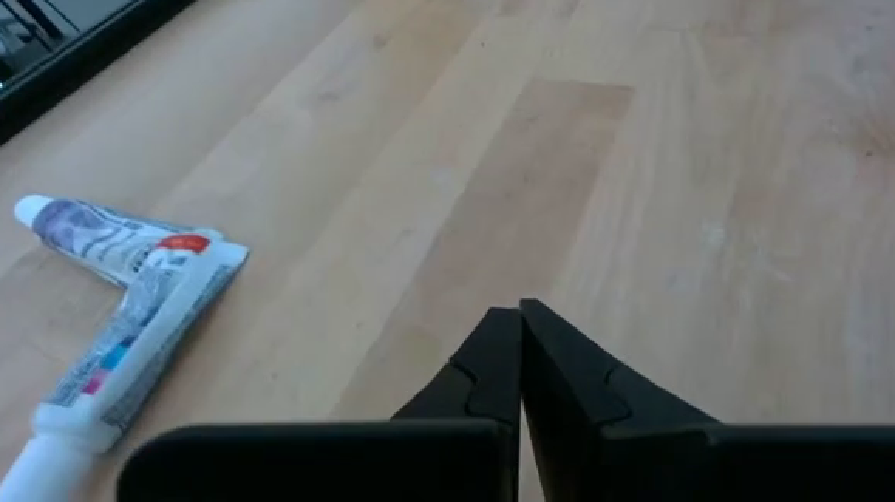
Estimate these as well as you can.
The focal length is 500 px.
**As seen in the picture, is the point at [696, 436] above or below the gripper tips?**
below

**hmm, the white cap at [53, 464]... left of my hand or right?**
left

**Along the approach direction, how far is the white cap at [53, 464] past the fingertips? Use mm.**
16 mm

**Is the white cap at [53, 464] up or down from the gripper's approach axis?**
down

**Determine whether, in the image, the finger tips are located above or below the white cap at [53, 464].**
above

